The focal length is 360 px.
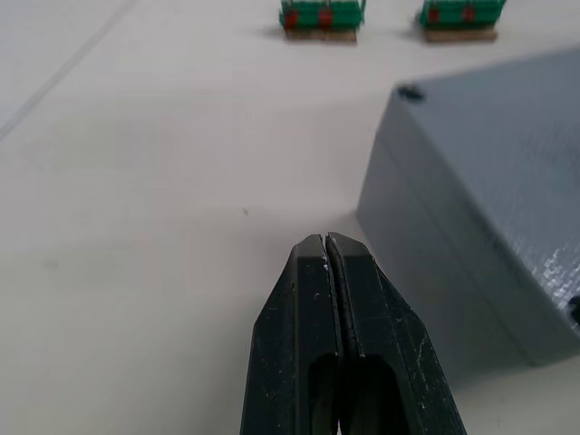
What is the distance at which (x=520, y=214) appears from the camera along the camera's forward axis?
7.5 centimetres

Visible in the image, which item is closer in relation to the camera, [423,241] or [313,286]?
[313,286]

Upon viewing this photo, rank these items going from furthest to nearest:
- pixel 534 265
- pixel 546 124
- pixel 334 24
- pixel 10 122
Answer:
pixel 334 24 > pixel 10 122 > pixel 546 124 > pixel 534 265

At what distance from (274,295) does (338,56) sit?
17.7 cm

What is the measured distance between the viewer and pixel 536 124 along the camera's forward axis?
9.3cm

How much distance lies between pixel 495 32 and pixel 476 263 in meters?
0.202

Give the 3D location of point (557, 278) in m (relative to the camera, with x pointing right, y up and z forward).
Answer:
(0.051, -0.012, 0.067)

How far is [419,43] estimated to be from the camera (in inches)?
8.51

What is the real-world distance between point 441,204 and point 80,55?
21.6 cm

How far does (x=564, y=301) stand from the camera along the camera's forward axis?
0.064 meters

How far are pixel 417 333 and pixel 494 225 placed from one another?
0.097 ft

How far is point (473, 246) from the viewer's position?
7.9 centimetres

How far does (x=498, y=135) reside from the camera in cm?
9.0

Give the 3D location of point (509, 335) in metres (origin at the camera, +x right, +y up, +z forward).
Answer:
(0.047, -0.026, 0.075)

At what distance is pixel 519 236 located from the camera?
0.071 m

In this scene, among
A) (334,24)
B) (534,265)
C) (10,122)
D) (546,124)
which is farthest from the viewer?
(334,24)

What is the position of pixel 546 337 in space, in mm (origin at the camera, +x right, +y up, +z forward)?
(49, -23, 67)

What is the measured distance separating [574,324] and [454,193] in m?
0.034

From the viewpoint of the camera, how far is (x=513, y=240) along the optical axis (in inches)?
2.79

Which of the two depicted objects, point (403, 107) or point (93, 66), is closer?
point (403, 107)

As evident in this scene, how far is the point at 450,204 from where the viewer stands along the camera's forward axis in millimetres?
84

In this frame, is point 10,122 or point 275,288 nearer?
point 275,288

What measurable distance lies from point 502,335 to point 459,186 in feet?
0.112
